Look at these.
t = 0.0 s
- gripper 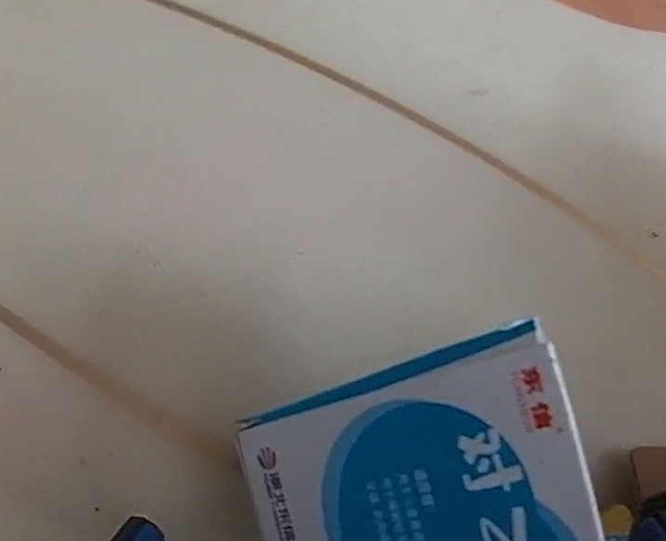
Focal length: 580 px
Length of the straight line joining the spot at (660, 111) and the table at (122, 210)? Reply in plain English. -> Measured in 3D, the distance from the spot at (660, 111) to the table at (122, 210) is 17.2 centimetres.
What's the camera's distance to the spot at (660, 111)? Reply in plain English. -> Looking through the camera, the spot at (660, 111) is about 17.1 centimetres away.
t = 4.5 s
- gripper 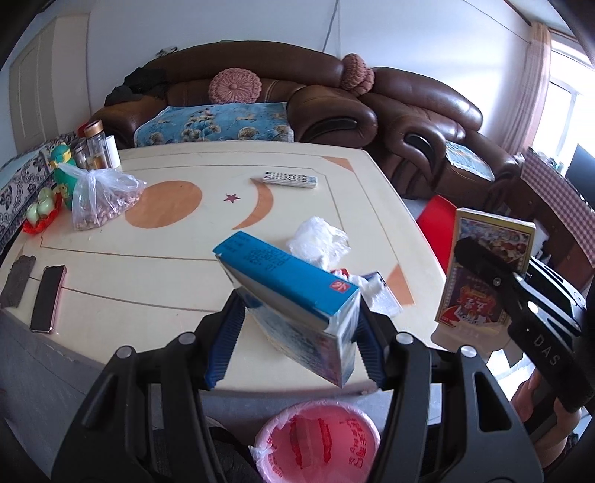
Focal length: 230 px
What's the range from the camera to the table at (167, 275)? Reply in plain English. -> The camera sees the table at (167, 275) at a depth of 35.0 centimetres.
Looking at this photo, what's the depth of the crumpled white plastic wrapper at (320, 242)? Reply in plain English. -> The camera's distance to the crumpled white plastic wrapper at (320, 242) comes out to 37.6 centimetres.
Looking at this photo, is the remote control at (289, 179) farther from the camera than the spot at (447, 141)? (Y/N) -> N
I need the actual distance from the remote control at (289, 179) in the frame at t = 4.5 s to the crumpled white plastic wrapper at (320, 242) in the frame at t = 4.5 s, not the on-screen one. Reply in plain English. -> The distance from the remote control at (289, 179) in the frame at t = 4.5 s to the crumpled white plastic wrapper at (320, 242) in the frame at t = 4.5 s is 25.8 centimetres.
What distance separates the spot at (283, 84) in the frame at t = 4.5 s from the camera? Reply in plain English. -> Looking through the camera, the spot at (283, 84) in the frame at t = 4.5 s is about 139.8 centimetres away.
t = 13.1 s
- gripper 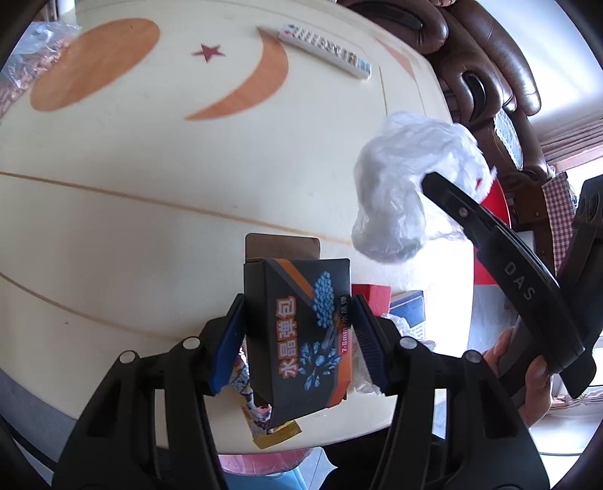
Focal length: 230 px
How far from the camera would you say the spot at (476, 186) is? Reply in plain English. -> In this image, the depth of the spot at (476, 186) is roughly 11.6 centimetres.
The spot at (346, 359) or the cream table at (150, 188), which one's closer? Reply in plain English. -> Of the cream table at (150, 188) and the spot at (346, 359), the shallower in depth is the spot at (346, 359).
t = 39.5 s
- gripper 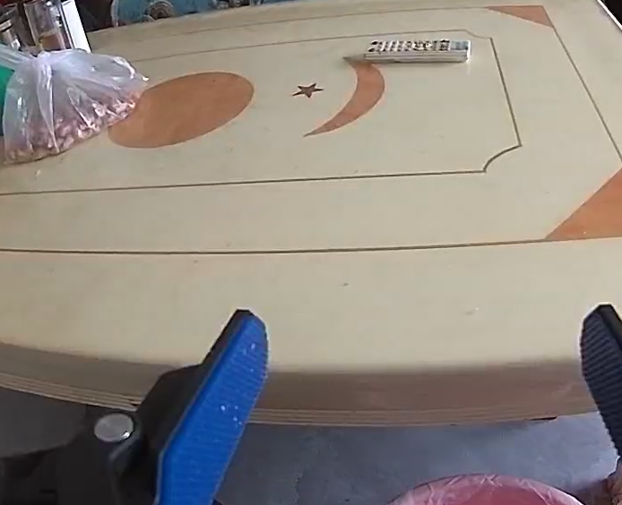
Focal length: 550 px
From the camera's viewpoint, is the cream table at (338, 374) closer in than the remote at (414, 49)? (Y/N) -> Y
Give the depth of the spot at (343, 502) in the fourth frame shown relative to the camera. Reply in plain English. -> The estimated depth of the spot at (343, 502) in the fourth frame shown from the camera is 76.6 centimetres.
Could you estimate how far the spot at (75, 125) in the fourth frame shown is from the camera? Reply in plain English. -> The depth of the spot at (75, 125) in the fourth frame shown is 69.4 centimetres.
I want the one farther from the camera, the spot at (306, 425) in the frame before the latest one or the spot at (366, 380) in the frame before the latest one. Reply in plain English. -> Comparing the spot at (306, 425) in the frame before the latest one with the spot at (366, 380) in the frame before the latest one, the object at greater depth is the spot at (366, 380) in the frame before the latest one.
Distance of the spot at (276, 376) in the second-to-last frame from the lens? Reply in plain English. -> The spot at (276, 376) in the second-to-last frame lies at roughly 8.9 centimetres from the camera.
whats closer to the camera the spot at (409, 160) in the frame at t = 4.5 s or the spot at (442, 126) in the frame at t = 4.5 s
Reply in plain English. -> Weighing the spot at (409, 160) in the frame at t = 4.5 s against the spot at (442, 126) in the frame at t = 4.5 s for camera distance, the nearer is the spot at (409, 160) in the frame at t = 4.5 s.
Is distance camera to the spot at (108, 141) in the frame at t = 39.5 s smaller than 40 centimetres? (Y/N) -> N
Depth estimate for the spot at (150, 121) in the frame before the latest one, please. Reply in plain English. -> The camera's distance to the spot at (150, 121) in the frame before the latest one comes out to 15.5 centimetres.
